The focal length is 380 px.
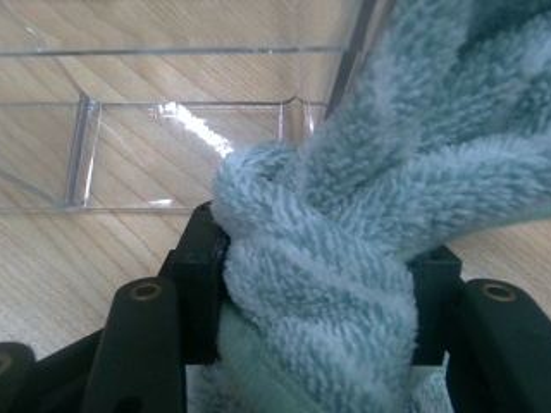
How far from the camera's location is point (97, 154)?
13.3 cm

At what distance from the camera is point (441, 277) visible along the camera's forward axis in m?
0.073

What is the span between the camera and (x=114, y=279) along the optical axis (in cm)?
12.0

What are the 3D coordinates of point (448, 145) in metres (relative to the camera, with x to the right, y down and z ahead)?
(0.030, -0.011, 0.065)

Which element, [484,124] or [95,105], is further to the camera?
[95,105]

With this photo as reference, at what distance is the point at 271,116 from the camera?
13.9 cm

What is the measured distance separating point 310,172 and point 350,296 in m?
0.024

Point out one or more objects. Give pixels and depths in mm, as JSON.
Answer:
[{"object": "towel", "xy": [417, 155], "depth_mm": 67}]

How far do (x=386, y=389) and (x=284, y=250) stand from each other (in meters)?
0.031

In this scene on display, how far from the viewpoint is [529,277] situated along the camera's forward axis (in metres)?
0.123

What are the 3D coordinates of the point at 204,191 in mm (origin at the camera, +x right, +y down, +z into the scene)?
(-25, -5, 130)

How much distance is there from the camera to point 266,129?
137mm

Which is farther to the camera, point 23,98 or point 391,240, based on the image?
point 23,98

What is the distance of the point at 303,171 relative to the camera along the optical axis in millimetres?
72

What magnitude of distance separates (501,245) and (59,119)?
16.3 cm

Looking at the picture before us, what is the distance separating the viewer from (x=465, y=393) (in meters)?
0.065
